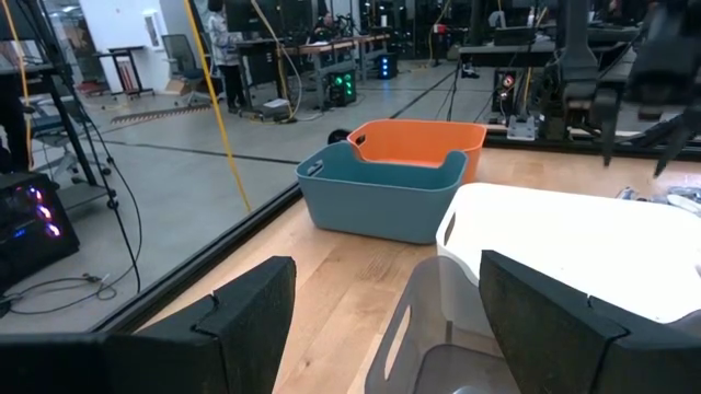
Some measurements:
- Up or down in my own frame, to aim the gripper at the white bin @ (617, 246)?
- Down.
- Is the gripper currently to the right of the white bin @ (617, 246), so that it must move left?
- No.
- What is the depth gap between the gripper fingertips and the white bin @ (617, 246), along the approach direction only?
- 20.4 centimetres.
